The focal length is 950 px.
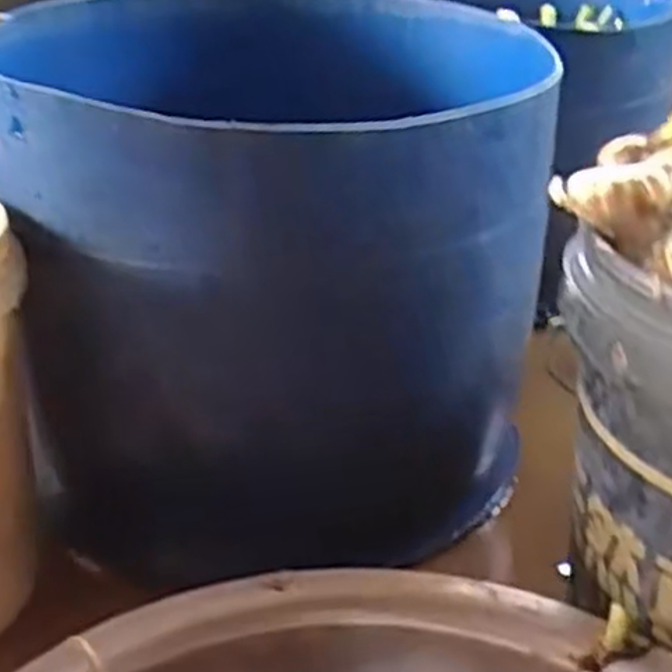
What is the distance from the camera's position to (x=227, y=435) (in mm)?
926

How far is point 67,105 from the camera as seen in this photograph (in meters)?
0.773

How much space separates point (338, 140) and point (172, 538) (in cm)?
44.8

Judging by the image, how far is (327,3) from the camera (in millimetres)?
1243

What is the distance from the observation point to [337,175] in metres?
0.770

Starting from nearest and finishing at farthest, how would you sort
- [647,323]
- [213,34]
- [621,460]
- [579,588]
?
[647,323] < [621,460] < [579,588] < [213,34]

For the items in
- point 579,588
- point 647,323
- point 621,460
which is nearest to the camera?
point 647,323

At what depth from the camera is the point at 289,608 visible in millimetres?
686

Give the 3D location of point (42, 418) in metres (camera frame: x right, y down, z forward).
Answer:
(-0.289, 0.081, 0.922)

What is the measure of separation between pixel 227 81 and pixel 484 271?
1.951 feet

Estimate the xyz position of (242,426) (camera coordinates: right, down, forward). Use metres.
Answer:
(-0.091, 0.087, 0.923)

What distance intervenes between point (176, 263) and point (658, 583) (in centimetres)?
44.0

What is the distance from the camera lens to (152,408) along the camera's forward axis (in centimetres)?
91.1

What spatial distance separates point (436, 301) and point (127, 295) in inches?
11.00

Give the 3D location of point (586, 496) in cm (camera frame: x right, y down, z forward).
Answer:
(17.8, 11.3, 70.4)

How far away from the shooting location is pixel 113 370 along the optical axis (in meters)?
0.888

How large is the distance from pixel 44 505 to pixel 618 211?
63.7cm

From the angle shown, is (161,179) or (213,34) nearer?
(161,179)

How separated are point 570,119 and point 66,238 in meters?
0.784

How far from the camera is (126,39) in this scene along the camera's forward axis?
1.272 meters

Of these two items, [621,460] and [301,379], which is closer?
[621,460]

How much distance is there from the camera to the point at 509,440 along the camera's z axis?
1.122 meters

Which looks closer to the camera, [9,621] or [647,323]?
[647,323]
